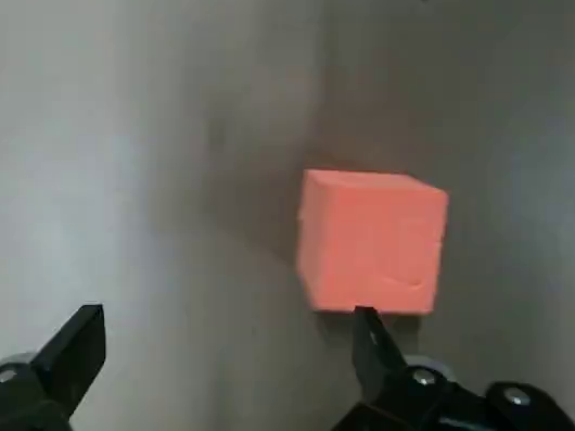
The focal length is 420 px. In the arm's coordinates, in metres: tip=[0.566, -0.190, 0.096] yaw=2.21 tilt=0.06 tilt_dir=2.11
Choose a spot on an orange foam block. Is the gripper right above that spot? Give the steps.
Orange foam block: at (373, 227)
Spot straight below the gripper: (232, 236)
Error right in the image ≈ 0.067 m
Error up in the image ≈ 0.020 m
Image right, in the arm's axes = (cos(yaw), sin(yaw)) = (cos(2.21), sin(2.21)) = (-0.597, 0.803)
Image up, in the arm's axes = (-sin(yaw), cos(yaw)) = (-0.803, -0.597)
Move = error right × image right + error up × image up = 0.067 × (-0.597, 0.803) + 0.020 × (-0.803, -0.597) = (-0.056, 0.042) m
New position = tip + move = (0.566, -0.190) + (-0.056, 0.042) = (0.510, -0.148) m
Length of the move = √((-0.056)² + 0.042²) = 0.070 m
Lined up (within 0.02 m)? 0.070 ≥ 0.02, so no
